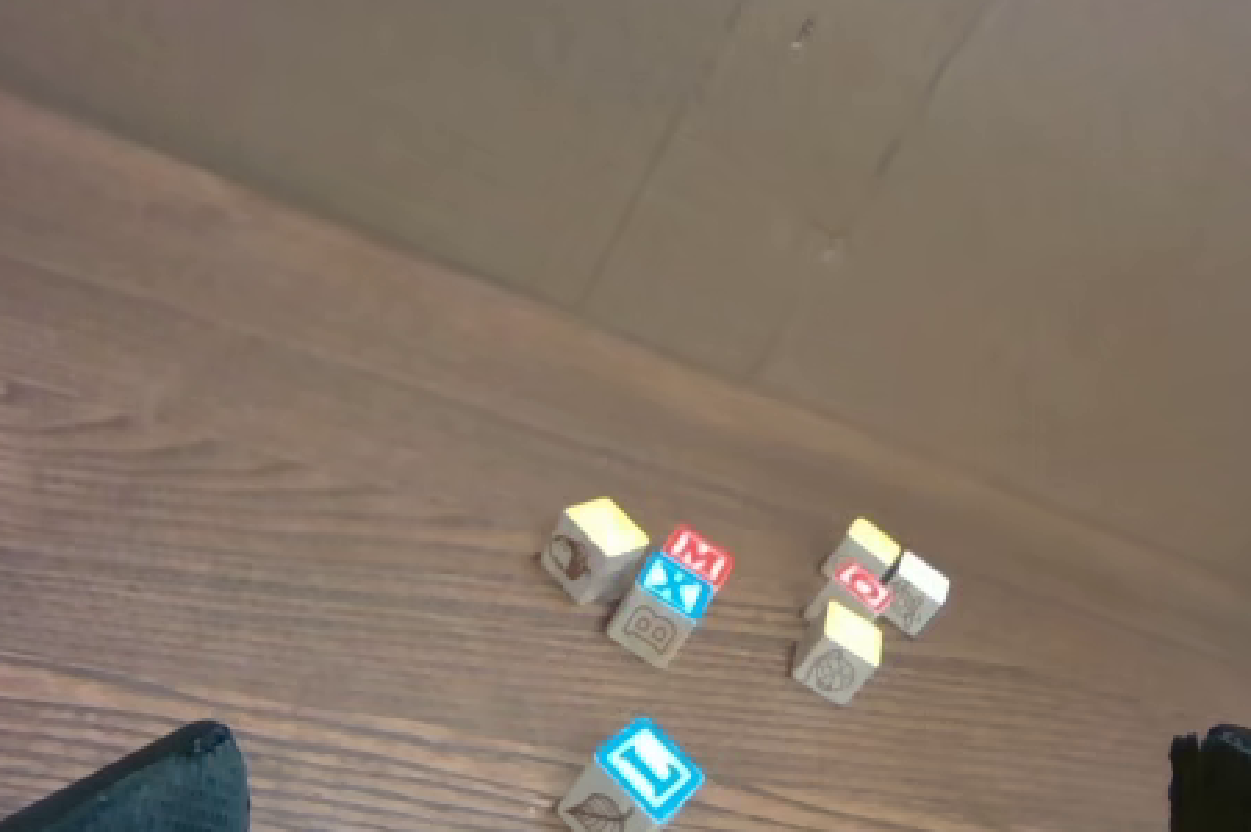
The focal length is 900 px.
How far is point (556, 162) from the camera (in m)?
0.573
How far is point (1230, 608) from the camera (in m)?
0.851
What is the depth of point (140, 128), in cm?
51.8
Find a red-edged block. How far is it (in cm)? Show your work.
Location: (692, 550)
Edges: (670, 535), (727, 574)
Apparent size = sqrt((727 - 670)**2 + (574 - 535)**2) = 69 px
True size ~ 3.1 cm
Distance = focal length * true size / apparent size = 900 * 3.1 / 69 = 40.4 cm
